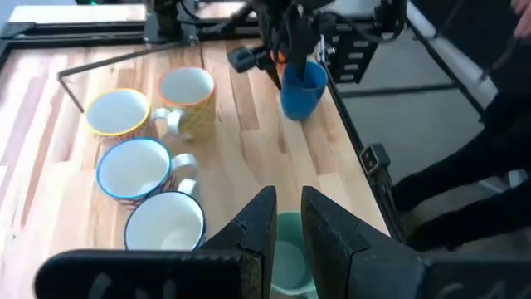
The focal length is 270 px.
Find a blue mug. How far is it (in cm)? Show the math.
Position in the image: (301, 92)
Opposite edges: (298, 119), (307, 61)
Size in pixels = sqrt((307 - 298)**2 + (119 - 61)**2) = 59 px
Actual size ~ 11.7 cm
Depth = focal length * actual size / size in pixels = 270 * 11.7 / 59 = 53.5 cm
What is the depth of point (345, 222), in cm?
7.4
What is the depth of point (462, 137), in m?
1.786
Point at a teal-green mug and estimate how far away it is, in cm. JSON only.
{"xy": [292, 283], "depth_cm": 36.2}
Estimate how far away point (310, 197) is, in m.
0.093
